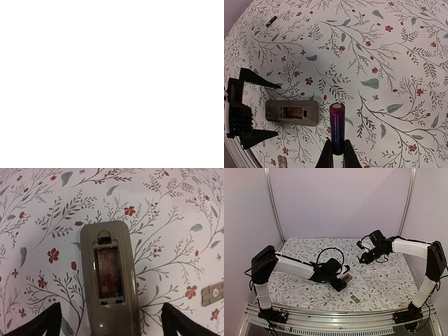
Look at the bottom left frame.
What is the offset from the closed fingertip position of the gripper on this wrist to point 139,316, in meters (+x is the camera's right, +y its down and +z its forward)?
(0.025, 0.008, 0.003)

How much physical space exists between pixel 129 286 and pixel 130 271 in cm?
1.3

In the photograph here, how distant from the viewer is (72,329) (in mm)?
110

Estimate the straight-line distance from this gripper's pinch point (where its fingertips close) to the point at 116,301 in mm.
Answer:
9

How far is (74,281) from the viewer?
0.122m

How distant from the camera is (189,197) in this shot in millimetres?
140

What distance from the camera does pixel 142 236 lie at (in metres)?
0.130

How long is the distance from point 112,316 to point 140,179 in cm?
17.1

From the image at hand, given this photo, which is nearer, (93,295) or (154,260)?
(93,295)

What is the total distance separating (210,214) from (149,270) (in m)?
0.136

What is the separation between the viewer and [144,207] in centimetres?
13.7

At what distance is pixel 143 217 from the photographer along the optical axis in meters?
0.134

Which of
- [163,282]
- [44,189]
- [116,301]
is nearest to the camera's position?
[116,301]

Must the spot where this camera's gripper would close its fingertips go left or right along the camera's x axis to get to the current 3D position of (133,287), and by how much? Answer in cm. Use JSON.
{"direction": "right", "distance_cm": 2.0}

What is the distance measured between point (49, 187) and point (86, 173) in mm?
61

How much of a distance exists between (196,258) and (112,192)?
0.443 ft

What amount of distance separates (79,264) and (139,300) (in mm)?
74

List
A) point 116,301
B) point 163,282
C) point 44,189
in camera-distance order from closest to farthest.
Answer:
point 116,301, point 163,282, point 44,189

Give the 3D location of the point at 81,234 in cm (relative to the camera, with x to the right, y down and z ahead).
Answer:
(-2.9, -1.5, 11.3)

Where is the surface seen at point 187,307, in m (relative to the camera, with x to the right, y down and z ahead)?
(0.091, 0.067, 0.110)

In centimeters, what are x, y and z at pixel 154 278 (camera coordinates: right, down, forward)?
(4.6, 2.9, 12.0)

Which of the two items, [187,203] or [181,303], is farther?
[187,203]

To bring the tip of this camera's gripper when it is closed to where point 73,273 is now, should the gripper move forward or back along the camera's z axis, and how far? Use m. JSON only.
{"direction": "forward", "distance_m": 0.030}

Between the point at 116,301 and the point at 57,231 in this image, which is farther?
the point at 57,231

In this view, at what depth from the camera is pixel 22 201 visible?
149mm

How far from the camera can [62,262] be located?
0.126m

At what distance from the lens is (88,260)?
4.11 inches
